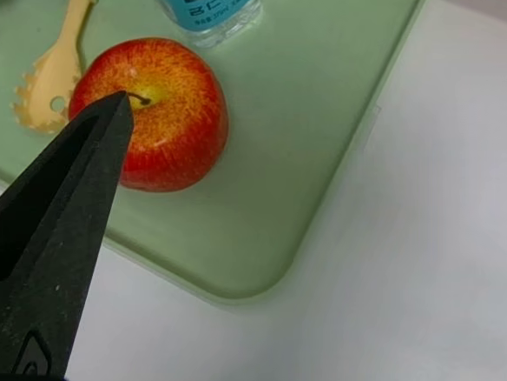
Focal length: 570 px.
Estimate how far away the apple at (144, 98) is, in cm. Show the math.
Real size ~ 7.9 cm
Opposite edges: (107, 50), (204, 176)
Apparent size = sqrt((204 - 107)**2 + (176 - 50)**2) = 159 px
Depth = focal length * real size / apparent size = 570 * 7.9 / 159 = 28.3 cm
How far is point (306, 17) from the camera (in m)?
0.358
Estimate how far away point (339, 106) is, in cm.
33.6
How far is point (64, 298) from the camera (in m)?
0.085
